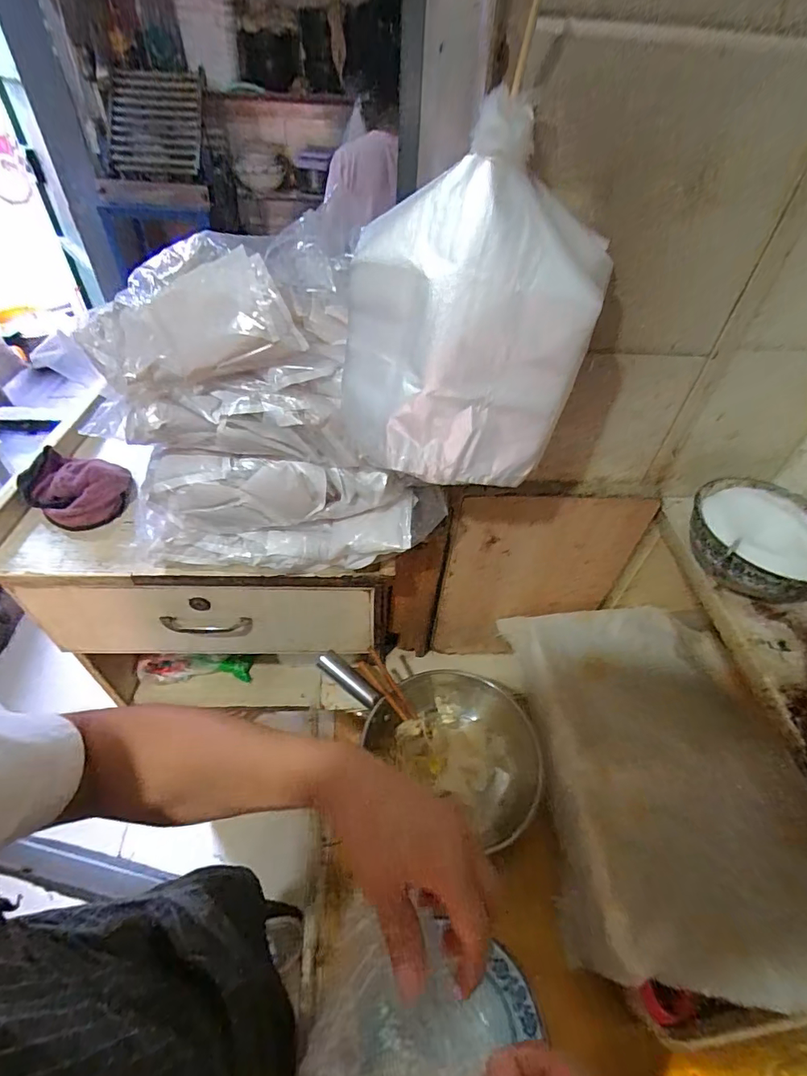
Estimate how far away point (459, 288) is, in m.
0.32
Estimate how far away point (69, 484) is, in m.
0.61
